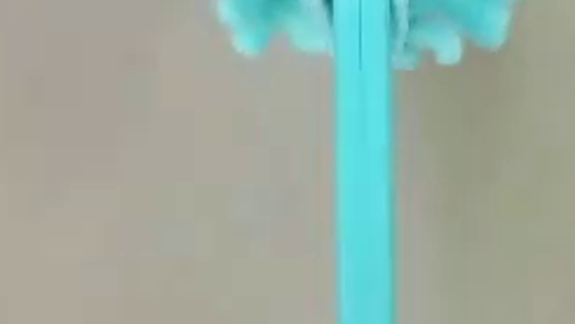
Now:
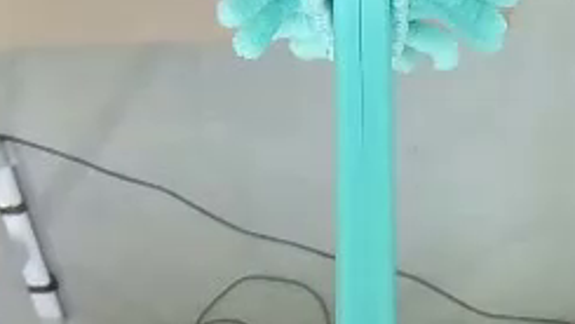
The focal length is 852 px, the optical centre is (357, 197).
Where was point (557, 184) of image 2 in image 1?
out of view
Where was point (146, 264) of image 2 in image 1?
out of view
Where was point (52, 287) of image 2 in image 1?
out of view
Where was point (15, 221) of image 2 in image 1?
out of view
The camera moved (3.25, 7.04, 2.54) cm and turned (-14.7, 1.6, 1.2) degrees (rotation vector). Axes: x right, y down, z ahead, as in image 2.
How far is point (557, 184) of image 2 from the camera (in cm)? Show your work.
In image 1: out of view, so can't triangulate
Depth: about 161.5 cm
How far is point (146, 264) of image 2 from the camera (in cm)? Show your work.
In image 1: out of view, so can't triangulate
Depth: about 178.8 cm
